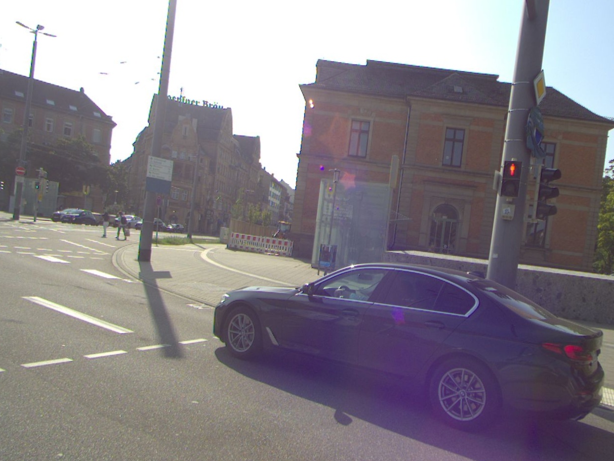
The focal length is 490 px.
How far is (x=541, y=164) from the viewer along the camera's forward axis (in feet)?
24.3

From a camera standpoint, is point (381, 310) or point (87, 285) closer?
point (381, 310)

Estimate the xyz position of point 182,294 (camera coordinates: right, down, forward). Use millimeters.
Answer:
(-2954, 1492, 11985)

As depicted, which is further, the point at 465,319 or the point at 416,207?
the point at 416,207

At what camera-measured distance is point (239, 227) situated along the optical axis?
3924cm

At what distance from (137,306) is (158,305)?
0.52 meters

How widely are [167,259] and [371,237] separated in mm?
9129

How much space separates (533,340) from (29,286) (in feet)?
31.4

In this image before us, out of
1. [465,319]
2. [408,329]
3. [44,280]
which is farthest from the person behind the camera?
[44,280]

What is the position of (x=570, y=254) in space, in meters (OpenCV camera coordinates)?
(17.27, 1.49, 30.35)

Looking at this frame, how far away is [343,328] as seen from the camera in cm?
526

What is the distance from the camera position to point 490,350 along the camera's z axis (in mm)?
4316

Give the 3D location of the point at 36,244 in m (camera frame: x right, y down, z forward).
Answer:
(-10.65, 0.56, 20.49)

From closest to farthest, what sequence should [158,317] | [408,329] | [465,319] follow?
[465,319] < [408,329] < [158,317]

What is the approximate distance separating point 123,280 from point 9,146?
68.2 metres

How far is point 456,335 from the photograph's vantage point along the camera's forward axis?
454 cm

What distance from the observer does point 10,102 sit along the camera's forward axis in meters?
76.0

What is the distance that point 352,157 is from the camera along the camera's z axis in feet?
107

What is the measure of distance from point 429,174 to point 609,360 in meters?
27.9

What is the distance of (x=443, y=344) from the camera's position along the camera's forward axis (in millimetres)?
4599

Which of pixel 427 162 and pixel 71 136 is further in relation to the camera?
pixel 71 136

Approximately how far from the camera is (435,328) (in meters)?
4.66

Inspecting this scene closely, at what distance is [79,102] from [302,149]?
63.8 meters
